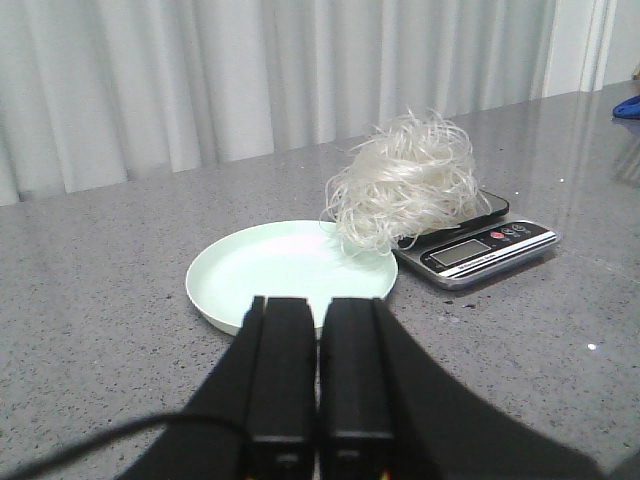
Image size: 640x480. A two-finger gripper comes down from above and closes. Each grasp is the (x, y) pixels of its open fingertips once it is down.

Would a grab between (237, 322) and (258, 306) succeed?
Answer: No

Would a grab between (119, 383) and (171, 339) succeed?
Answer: No

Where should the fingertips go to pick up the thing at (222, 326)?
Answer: [[193, 353], [236, 316]]

